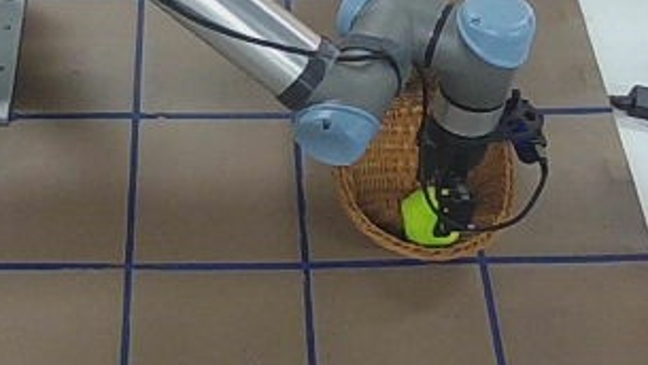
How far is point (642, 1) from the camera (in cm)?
138.6
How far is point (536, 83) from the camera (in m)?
1.20
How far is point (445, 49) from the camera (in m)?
0.80
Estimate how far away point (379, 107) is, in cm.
77.2
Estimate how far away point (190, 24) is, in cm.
76.0
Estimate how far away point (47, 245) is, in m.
1.08
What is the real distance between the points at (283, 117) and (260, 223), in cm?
18.0
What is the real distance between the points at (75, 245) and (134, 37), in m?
0.37
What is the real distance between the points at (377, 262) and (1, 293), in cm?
50.8
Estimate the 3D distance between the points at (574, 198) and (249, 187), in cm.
45.9
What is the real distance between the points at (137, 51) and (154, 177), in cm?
22.6
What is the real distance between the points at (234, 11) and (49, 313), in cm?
50.8
